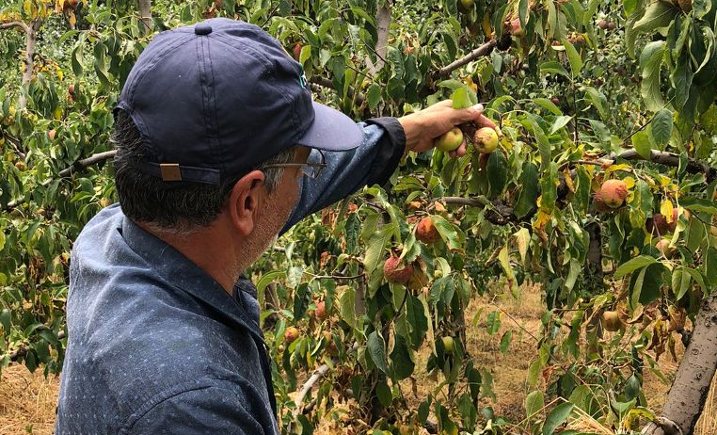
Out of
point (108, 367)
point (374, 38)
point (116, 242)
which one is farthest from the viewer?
point (374, 38)

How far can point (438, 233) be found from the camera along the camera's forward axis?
1.72 metres

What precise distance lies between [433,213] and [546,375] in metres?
0.80

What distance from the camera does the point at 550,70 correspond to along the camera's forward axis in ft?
5.80

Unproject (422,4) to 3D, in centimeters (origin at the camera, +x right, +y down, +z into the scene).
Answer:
(42, -140, 504)

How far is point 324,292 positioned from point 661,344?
0.99m

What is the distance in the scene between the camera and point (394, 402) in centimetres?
252

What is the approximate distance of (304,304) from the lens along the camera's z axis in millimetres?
2038

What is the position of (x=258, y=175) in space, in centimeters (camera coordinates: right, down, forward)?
(-15, -6, 111)

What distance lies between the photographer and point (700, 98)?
1.55 metres

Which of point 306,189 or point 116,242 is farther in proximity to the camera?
point 306,189

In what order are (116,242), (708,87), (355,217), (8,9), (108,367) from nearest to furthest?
(108,367) → (116,242) → (708,87) → (355,217) → (8,9)

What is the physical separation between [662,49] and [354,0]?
4.24 ft

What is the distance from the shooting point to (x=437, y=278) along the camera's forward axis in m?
1.85

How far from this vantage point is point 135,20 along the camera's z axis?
3.32m

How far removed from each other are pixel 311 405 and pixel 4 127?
2380mm

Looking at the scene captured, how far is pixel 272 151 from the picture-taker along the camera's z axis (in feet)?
3.69

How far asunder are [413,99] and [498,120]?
0.76 meters

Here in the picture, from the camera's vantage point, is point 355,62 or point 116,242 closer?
point 116,242

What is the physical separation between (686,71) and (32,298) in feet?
9.38

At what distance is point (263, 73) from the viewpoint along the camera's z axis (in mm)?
1108

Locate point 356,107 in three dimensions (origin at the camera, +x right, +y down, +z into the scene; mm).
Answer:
(-8, -370, 2584)
